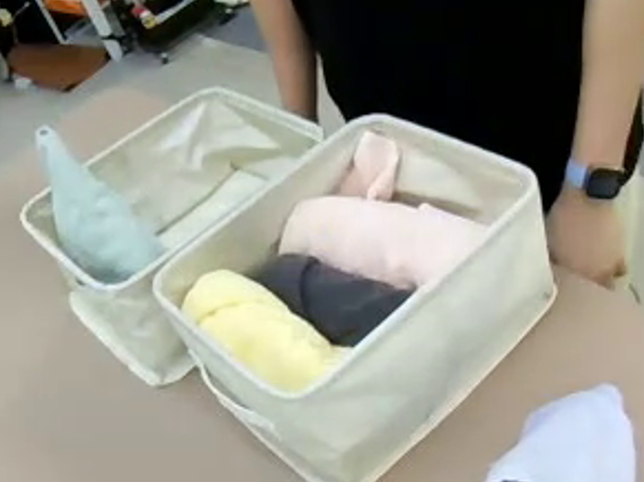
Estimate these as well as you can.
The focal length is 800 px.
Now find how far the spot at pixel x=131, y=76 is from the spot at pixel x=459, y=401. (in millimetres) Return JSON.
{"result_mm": 2866}
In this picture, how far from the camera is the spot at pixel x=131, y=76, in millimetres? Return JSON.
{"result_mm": 3257}
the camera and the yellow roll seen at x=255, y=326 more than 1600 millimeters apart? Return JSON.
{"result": false}
